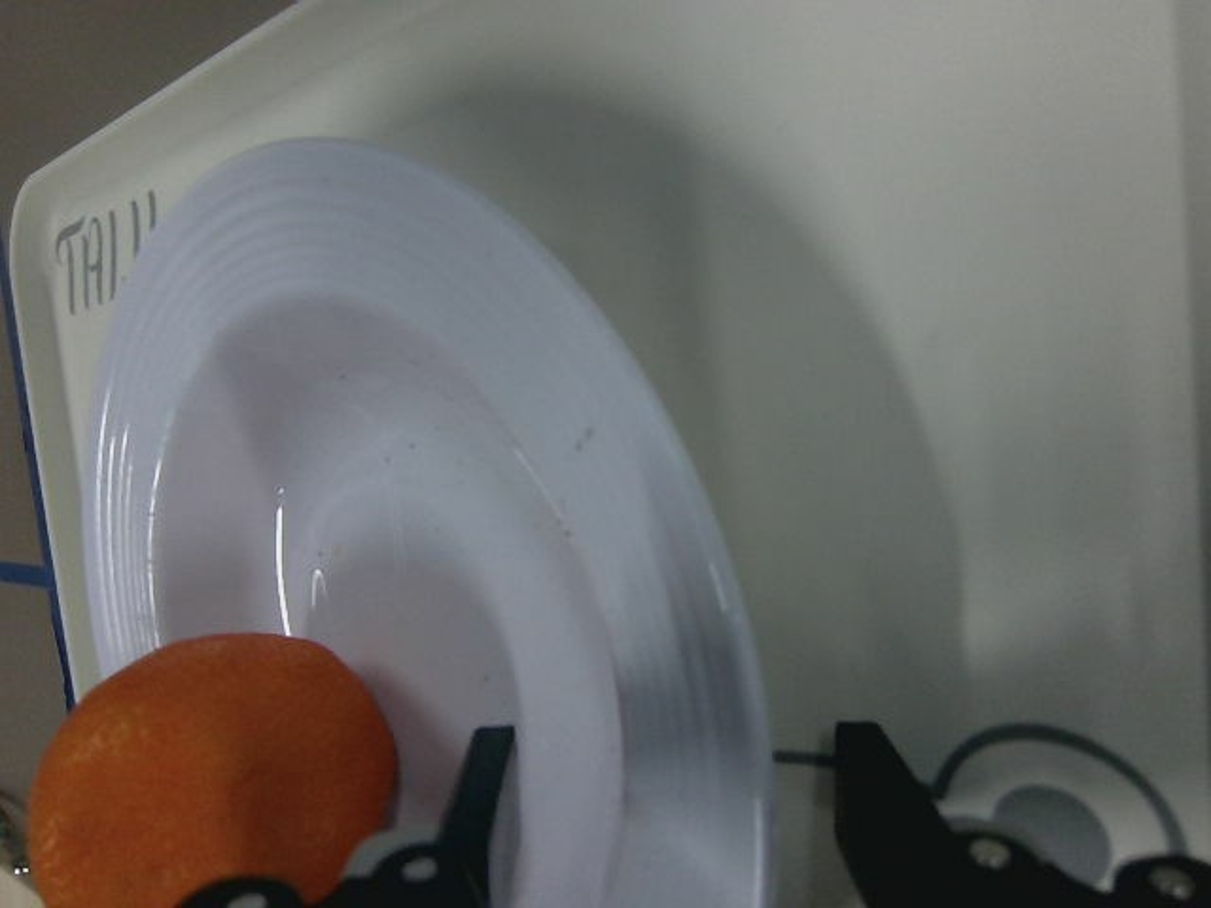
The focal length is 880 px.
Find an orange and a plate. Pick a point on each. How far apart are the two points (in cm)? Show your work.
Orange: at (233, 755), depth ≈ 17.9 cm
Plate: at (381, 443), depth ≈ 21.2 cm
Difference across the image ≈ 6.8 cm
Depth difference = 21.2 − 17.9 = 3.3 cm
Straight-line distance = √(difference across the image² + depth difference²) = √(6.8² + 3.3²) = 7.6 cm
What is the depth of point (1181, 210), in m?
0.118
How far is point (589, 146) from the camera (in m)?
0.177
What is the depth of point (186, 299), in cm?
20.5
